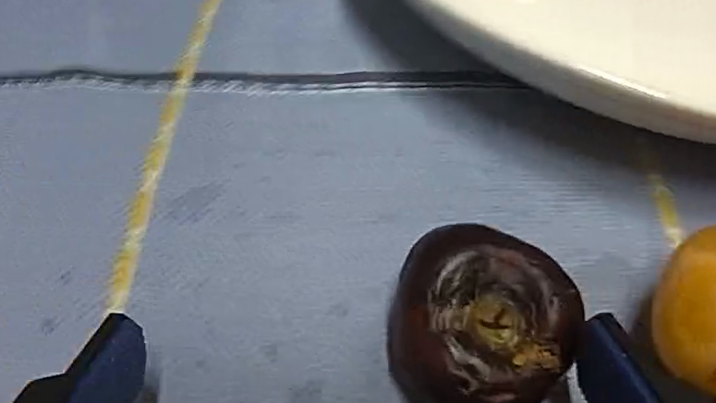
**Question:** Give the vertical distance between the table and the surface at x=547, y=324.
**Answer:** Its height is 0.023 m.

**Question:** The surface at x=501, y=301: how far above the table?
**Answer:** It's 0.024 m up.

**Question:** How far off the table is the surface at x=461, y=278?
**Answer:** It's 0.024 m up.

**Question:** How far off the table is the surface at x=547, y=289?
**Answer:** Its height is 0.025 m.

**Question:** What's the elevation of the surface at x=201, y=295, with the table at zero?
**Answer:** Its height is 0.000 m.

